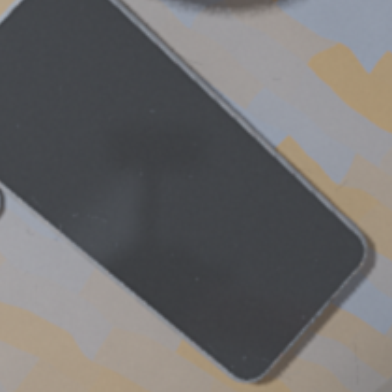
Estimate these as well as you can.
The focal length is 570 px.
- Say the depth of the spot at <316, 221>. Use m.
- 0.22 m
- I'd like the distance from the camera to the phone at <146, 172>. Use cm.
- 21 cm
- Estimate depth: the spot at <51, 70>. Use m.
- 0.21 m
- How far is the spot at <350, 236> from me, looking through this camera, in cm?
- 22 cm
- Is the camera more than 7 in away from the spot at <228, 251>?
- Yes
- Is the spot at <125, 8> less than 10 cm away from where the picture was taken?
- No
